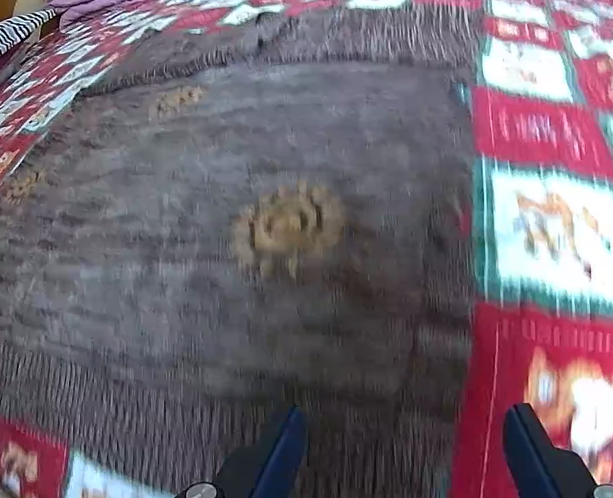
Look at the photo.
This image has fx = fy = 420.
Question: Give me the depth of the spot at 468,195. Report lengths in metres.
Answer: 0.200 metres

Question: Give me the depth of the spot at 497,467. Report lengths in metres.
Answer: 0.123 metres

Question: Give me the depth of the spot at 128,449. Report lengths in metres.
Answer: 0.155 metres

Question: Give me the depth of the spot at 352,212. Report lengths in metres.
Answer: 0.201 metres

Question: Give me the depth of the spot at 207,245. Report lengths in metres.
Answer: 0.207 metres

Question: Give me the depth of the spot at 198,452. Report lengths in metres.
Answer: 0.149 metres

